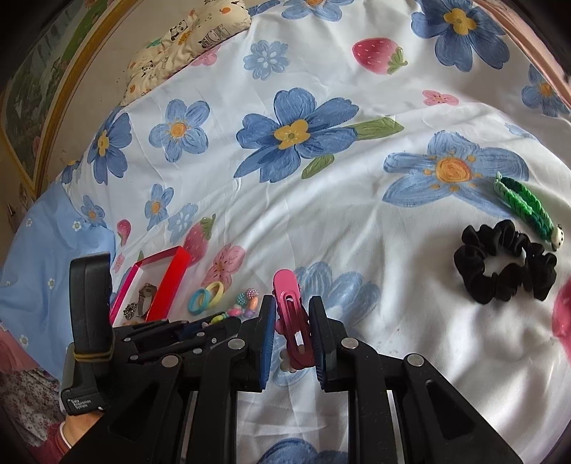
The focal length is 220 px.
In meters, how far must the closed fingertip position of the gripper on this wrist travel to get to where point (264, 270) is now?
0.10

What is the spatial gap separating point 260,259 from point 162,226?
397 millimetres

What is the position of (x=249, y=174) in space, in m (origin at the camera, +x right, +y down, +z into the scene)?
(-0.077, -0.138, 0.408)

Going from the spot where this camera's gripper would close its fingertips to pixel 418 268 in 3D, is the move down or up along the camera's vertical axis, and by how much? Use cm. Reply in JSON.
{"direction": "up", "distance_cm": 1.9}

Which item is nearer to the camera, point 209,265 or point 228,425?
point 228,425

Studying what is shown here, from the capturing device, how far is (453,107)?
0.789ft

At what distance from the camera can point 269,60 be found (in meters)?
0.36

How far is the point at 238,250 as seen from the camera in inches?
10.87

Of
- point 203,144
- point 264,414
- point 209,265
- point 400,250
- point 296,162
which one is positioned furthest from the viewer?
point 203,144

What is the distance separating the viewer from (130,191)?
543mm

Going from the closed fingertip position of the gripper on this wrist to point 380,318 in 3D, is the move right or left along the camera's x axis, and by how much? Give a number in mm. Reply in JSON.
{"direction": "right", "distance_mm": 62}

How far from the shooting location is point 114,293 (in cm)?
48.9

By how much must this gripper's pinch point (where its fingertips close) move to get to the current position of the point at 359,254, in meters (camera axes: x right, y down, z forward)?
(0.057, -0.029, 0.049)

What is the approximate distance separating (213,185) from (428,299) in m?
0.47

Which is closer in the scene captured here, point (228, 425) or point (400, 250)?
point (228, 425)

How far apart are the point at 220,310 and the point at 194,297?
0.186 feet

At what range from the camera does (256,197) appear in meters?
0.34

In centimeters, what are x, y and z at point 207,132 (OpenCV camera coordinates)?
(-19.5, -26.8, 45.2)

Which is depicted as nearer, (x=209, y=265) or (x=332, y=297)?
(x=332, y=297)

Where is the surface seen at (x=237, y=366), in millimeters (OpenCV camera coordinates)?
(-19, 45, 71)

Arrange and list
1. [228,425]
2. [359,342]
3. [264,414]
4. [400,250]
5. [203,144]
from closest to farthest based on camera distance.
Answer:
[228,425] → [359,342] → [264,414] → [400,250] → [203,144]

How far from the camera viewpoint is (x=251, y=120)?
1.433 ft

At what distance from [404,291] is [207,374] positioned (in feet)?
0.44

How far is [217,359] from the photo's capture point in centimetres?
6.9

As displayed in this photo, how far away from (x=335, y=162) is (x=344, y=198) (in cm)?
8.3

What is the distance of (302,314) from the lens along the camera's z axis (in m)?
0.12

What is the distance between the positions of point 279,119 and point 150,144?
1.145 feet
